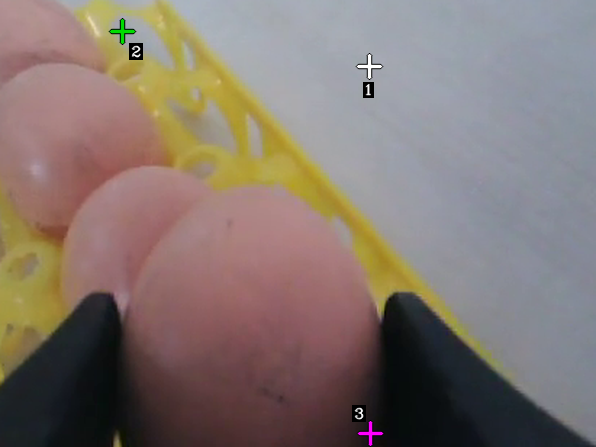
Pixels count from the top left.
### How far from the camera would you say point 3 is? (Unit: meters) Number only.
0.105

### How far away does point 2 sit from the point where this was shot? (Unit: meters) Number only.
0.294

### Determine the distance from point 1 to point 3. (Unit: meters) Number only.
0.177

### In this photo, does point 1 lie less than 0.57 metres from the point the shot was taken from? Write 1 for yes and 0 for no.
1

